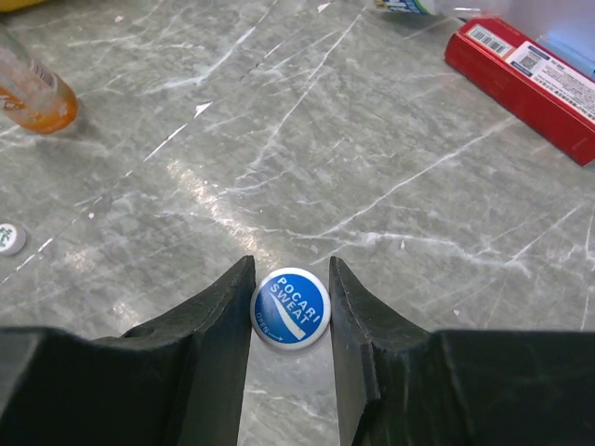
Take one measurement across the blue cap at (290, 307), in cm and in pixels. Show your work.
True size ≈ 2.9 cm
Edge pixels: (290, 268), (290, 351)
Size in the image = 351 - 268 = 83 px
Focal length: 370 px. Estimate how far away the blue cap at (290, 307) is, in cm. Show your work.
Distance from the camera = focal length * true size / size in the image = 370 * 2.9 / 83 = 12.9 cm
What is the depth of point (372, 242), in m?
0.353
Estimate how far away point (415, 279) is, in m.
0.340
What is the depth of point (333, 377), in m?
0.317
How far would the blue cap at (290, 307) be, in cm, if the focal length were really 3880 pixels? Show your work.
Distance from the camera = focal length * true size / size in the image = 3880 * 2.9 / 83 = 135.6 cm
